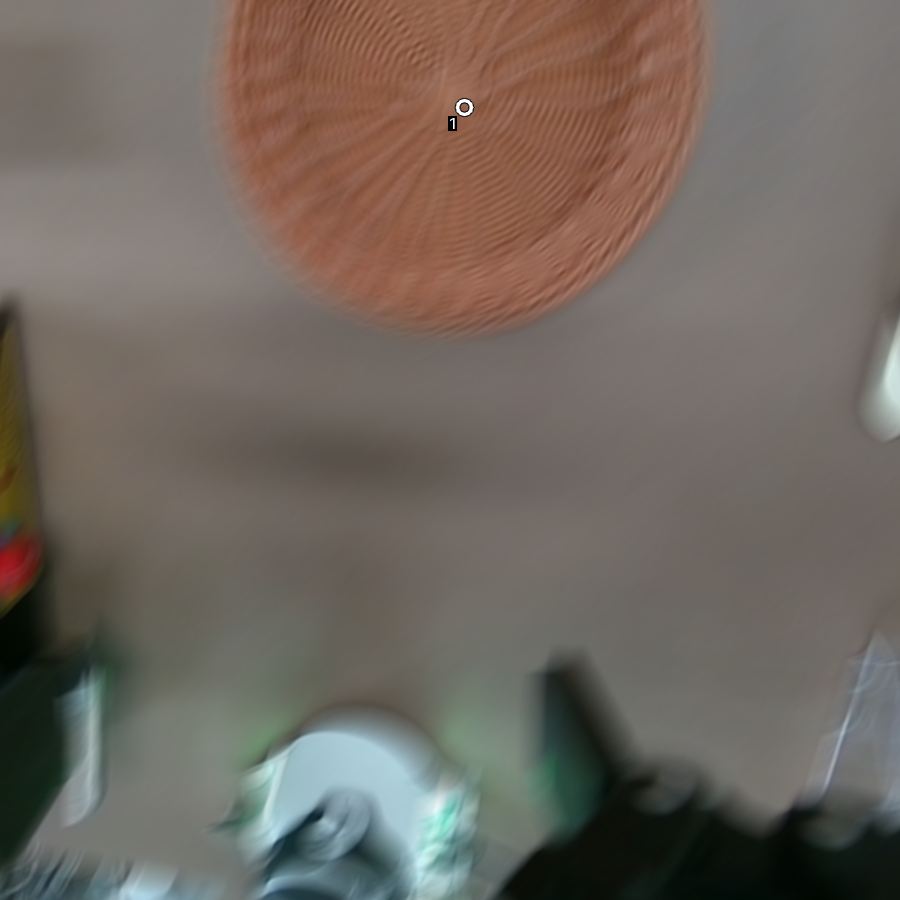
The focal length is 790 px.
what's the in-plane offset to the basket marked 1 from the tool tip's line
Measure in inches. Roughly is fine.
3 inches to the right and 8 inches up
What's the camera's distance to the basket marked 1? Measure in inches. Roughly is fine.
21 inches
